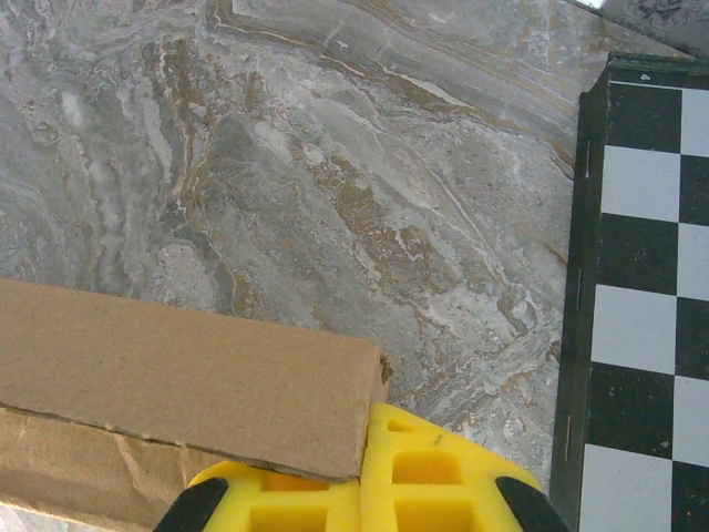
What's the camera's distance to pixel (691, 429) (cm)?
Pixel (691, 429) sits about 20.4 cm away.
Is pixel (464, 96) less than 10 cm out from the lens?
no
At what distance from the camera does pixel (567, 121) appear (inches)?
That's 11.3 in.
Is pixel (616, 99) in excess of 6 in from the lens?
yes
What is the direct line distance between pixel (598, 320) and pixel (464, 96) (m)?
Straight line: 0.170 m.
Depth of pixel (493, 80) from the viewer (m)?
The camera is 0.297 m from pixel (493, 80).
